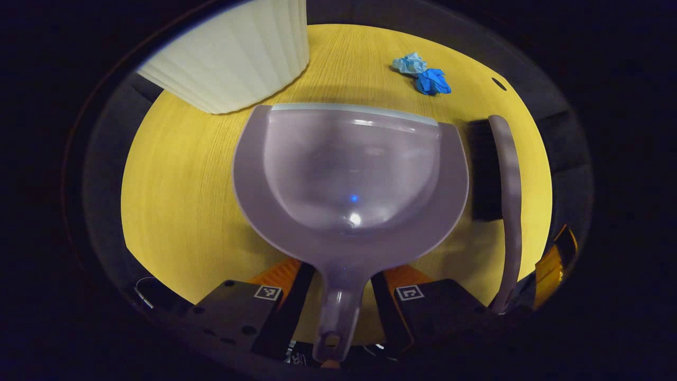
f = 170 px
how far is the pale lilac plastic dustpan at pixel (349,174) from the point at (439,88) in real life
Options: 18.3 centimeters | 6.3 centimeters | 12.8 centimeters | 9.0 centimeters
18.3 centimeters
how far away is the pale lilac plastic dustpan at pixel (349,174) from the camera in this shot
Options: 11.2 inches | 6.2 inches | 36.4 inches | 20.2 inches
6.2 inches
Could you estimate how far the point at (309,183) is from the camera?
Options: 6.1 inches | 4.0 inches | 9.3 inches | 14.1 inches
6.1 inches
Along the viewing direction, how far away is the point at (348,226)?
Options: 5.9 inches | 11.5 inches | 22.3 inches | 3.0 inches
5.9 inches
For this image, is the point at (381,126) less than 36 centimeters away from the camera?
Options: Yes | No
Yes
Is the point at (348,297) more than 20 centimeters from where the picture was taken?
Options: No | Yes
No
